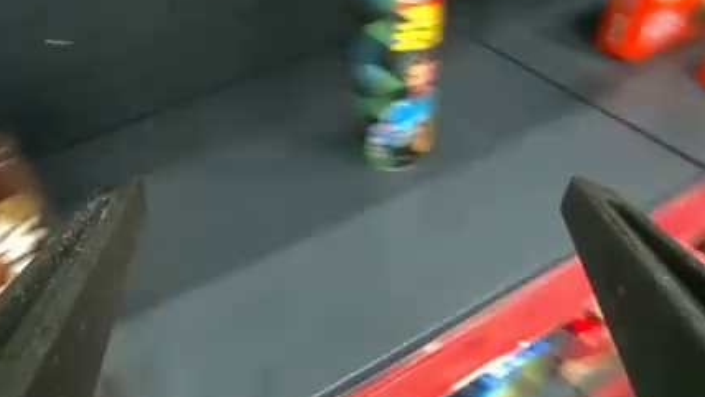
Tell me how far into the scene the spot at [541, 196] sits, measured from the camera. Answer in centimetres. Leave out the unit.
46.9
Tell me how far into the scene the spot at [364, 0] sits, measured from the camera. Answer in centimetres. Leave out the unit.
38.6
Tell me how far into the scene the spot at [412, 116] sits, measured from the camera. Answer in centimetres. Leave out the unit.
45.0
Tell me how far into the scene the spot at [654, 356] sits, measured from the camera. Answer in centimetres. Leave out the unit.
9.4
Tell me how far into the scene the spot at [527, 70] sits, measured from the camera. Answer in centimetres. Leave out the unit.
60.3
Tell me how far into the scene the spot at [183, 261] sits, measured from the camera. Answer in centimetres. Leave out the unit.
41.1
